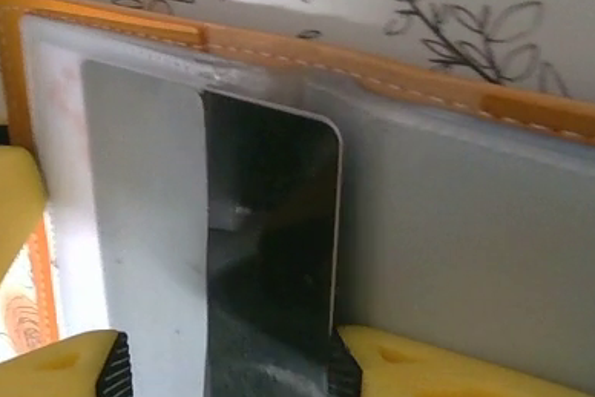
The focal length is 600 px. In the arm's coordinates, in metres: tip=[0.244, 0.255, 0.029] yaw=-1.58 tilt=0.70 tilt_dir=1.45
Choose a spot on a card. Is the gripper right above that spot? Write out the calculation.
Card: at (264, 204)
Spot straight below the gripper: (254, 332)
Error right in the image ≈ 0.001 m
Error up in the image ≈ 0.023 m
Image right, in the arm's axes = (cos(yaw), sin(yaw)) = (cos(-1.58), sin(-1.58)) = (-0.009, -1.000)
Image up, in the arm's axes = (-sin(yaw), cos(yaw)) = (1.000, -0.009)
Move = error right × image right + error up × image up = 0.001 × (-0.009, -1.000) + 0.023 × (1.000, -0.009) = (0.023, -0.001) m
Target = tip + move = (0.244, 0.255) + (0.023, -0.001) = (0.267, 0.254) m
Distance to move = √(0.023² + (-0.001)²) = 0.023 m
Lined up (within 0.02 m)? 0.023 ≥ 0.02, so no
